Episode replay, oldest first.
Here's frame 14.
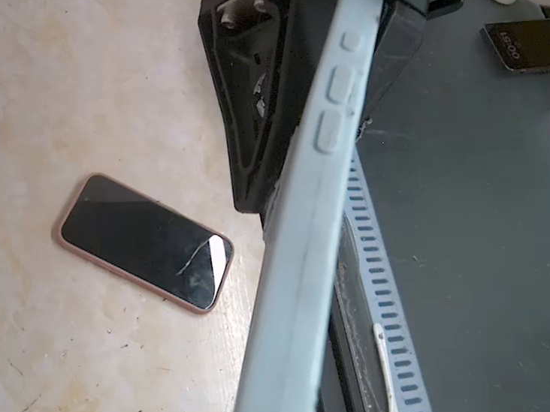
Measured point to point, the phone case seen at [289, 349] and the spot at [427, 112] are 24.9 in apart.
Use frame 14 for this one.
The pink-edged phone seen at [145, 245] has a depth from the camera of 17.2 in.
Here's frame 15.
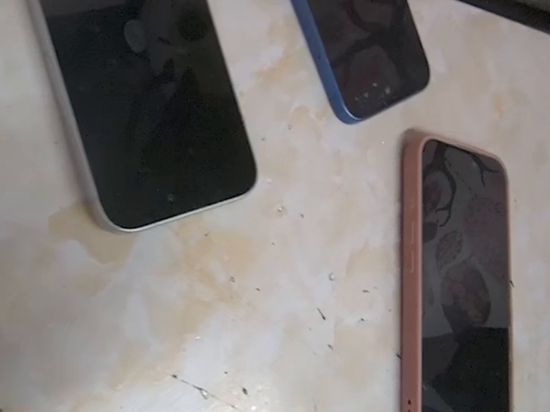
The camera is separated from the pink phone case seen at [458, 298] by 11.0 in.
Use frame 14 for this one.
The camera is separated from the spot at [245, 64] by 8.2 in.
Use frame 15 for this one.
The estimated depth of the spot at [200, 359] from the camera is 7.6 in.
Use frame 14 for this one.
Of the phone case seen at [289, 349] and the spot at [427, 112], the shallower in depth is the phone case seen at [289, 349].
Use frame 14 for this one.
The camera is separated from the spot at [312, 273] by 3.1 in.
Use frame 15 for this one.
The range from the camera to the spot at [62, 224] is 6.7 in.
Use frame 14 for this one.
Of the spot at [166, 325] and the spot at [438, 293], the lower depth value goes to the spot at [166, 325].
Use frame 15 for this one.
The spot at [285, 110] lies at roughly 9.4 in from the camera.
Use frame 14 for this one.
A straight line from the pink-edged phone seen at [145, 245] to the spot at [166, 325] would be 2.7 in long.
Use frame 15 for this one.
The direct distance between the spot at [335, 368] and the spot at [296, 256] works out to 2.0 in.
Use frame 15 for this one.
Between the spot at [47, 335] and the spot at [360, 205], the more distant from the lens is the spot at [360, 205].
